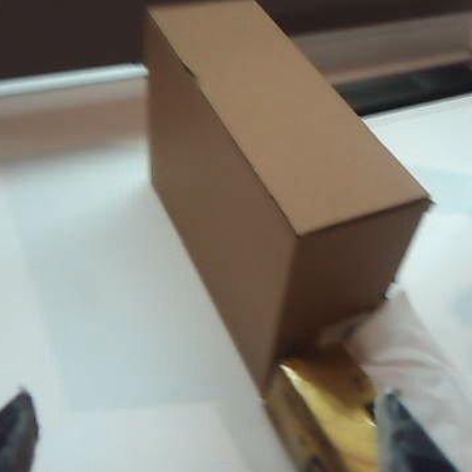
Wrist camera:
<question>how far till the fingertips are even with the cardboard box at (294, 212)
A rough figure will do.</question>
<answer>20 centimetres</answer>
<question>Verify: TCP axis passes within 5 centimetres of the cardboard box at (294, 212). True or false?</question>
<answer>false</answer>
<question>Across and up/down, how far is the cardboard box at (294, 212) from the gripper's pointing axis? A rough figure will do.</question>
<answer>right: 2 centimetres, down: 9 centimetres</answer>
